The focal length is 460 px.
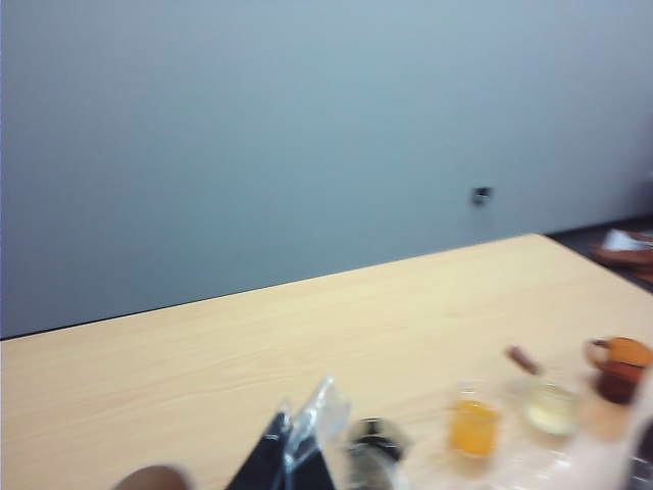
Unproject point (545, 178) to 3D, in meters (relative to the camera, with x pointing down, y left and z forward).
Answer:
(-0.343, -1.058, 2.342)

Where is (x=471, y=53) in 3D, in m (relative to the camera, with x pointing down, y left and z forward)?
(-0.777, -0.551, 1.877)

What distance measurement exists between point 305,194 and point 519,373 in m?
1.355

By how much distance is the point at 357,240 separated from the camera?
208.2cm

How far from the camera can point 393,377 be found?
0.602 m

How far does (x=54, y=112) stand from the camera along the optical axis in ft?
4.495

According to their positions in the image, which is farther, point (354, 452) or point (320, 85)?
point (320, 85)

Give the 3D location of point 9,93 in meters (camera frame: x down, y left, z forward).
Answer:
(-0.429, 0.914, 1.300)

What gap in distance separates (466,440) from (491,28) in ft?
5.912

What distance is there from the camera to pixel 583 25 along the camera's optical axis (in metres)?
2.004

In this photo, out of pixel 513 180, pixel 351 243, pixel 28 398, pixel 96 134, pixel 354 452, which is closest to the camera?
pixel 354 452

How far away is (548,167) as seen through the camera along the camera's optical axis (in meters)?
2.318

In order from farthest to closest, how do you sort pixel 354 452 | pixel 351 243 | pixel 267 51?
pixel 351 243, pixel 267 51, pixel 354 452

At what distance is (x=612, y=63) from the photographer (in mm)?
2158

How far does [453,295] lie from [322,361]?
270 mm

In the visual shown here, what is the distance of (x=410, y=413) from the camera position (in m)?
0.546

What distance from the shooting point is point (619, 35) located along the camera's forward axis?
2096mm

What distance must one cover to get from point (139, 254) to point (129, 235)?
0.085 metres

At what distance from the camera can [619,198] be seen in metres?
2.621

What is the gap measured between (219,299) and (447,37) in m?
1.506

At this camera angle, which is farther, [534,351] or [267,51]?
[267,51]

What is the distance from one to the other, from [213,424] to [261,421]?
5.5 centimetres

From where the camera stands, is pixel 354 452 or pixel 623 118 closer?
pixel 354 452
